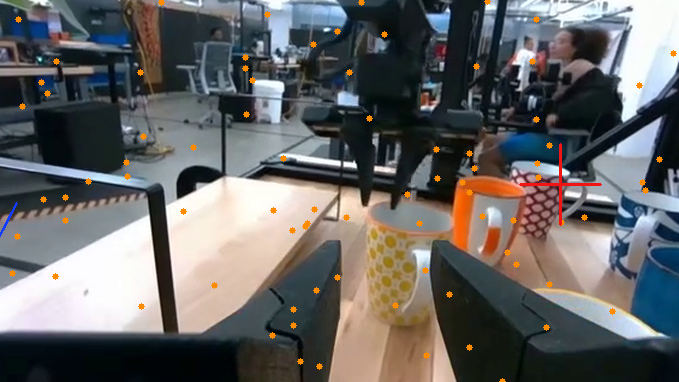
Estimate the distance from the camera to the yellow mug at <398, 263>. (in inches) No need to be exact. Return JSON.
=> {"estimate_in": 14}
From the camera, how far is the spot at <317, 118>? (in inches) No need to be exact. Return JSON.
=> {"estimate_in": 16}
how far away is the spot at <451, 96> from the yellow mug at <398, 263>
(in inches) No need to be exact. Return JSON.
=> {"estimate_in": 15}
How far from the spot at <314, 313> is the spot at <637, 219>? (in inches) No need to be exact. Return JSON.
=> {"estimate_in": 21}
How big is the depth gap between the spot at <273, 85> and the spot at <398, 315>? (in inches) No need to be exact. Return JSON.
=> {"estimate_in": 171}
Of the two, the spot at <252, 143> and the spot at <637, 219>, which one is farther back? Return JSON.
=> {"estimate": "spot at <252, 143>"}
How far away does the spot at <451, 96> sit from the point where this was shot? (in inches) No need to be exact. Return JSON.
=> {"estimate_in": 25}
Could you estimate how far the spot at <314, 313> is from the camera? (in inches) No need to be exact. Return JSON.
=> {"estimate_in": 3}
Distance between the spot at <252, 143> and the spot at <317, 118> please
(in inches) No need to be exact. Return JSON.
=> {"estimate_in": 145}
